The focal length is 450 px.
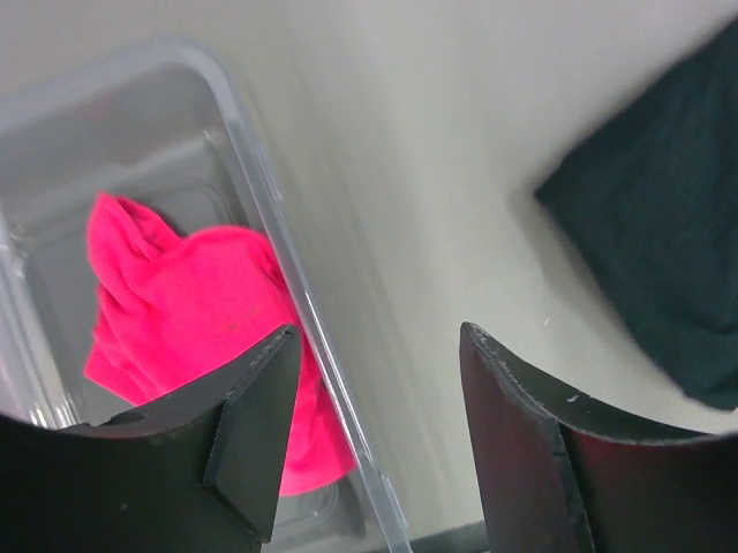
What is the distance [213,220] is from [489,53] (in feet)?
0.84

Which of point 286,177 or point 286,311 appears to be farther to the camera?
point 286,177

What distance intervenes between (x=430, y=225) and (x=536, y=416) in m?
0.29

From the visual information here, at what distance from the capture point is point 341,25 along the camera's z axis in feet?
1.16

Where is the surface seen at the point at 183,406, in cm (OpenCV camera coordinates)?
(-3.5, 2.4, 8.2)

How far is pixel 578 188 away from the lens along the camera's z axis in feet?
1.09

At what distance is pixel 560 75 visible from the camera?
1.139ft

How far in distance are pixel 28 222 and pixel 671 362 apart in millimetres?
521

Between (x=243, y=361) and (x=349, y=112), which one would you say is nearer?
(x=243, y=361)

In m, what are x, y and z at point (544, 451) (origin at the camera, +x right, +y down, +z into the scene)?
(0.027, 0.028, 0.071)

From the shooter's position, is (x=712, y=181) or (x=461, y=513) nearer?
(x=712, y=181)

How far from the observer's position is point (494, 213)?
35.5 centimetres

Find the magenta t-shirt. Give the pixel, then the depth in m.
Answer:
[186, 324], 0.305 m

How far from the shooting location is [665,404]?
1.167ft

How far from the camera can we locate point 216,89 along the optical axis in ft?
0.91

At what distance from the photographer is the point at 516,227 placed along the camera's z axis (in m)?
0.35

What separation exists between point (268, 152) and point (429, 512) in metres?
0.32

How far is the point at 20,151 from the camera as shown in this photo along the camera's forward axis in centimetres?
31.3
